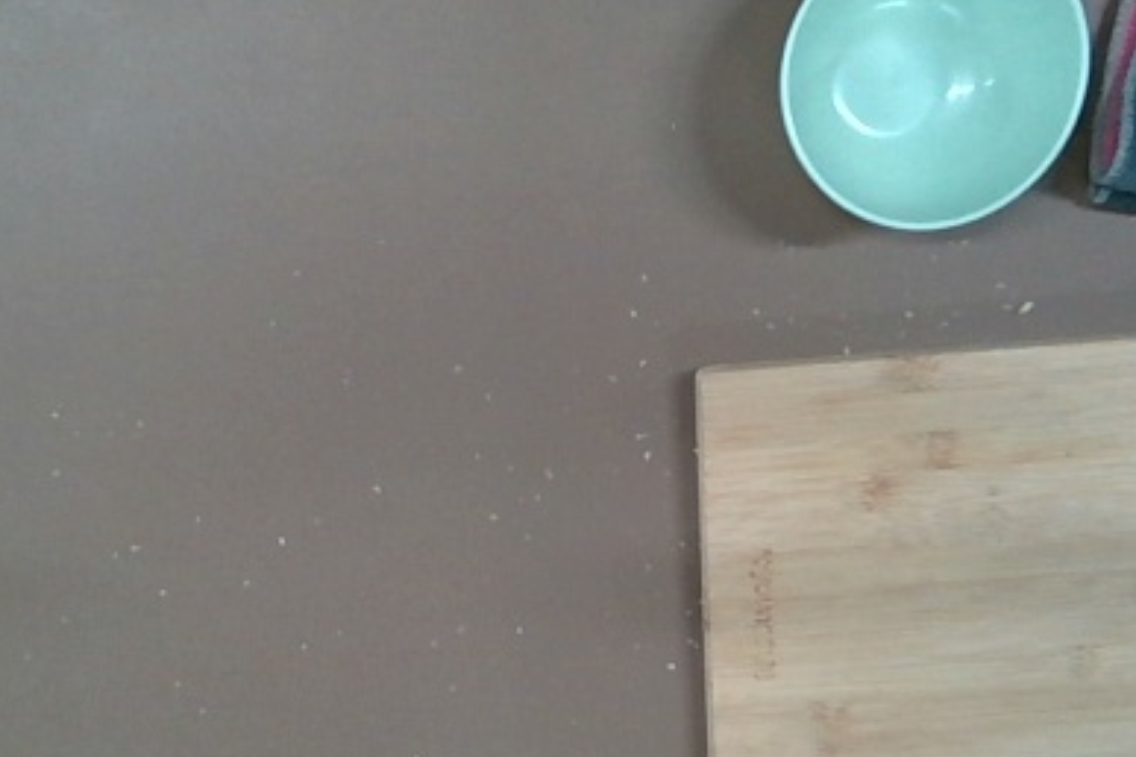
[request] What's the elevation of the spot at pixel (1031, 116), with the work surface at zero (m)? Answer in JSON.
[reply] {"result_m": 0.043}
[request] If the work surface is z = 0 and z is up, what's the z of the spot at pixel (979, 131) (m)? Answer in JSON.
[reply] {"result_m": 0.027}
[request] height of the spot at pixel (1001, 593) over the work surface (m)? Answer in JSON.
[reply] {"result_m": 0.015}
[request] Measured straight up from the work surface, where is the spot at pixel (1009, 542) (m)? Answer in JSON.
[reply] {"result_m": 0.015}
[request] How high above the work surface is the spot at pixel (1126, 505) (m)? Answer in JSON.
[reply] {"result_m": 0.016}
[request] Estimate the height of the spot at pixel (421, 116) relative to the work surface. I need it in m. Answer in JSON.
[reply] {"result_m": 0.000}
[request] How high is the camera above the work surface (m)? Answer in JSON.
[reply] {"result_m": 0.530}
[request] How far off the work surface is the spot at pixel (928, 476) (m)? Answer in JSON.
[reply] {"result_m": 0.015}
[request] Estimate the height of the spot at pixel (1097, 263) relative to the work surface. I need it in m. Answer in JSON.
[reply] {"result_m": 0.000}
